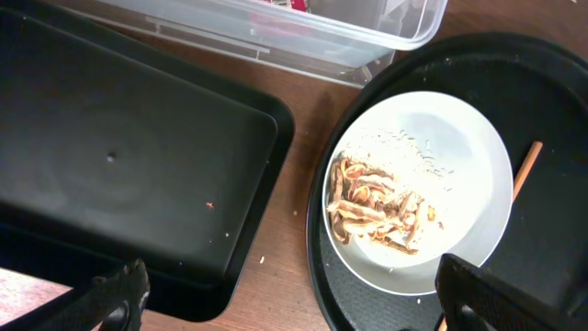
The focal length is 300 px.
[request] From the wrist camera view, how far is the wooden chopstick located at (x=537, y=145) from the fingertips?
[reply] I'd put it at 33.0 cm.
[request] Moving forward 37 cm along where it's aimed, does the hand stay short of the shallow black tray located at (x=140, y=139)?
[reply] no
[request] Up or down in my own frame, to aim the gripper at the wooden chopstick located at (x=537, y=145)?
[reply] Go down.
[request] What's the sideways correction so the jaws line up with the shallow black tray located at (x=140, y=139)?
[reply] I'd say 13.3 cm to the left.
